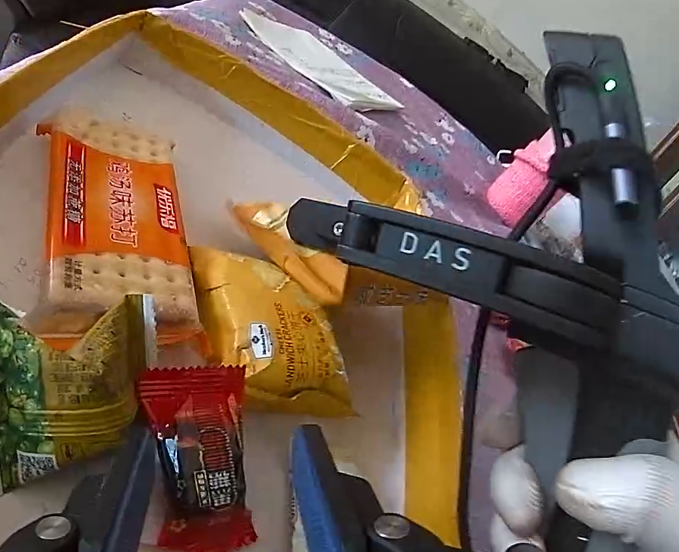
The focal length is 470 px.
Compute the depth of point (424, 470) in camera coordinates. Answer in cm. 19.0
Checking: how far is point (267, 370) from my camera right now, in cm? 15.6
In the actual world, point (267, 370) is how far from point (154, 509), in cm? 6.0
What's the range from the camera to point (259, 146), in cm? 29.5
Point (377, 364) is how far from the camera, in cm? 23.6
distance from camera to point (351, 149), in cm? 31.3
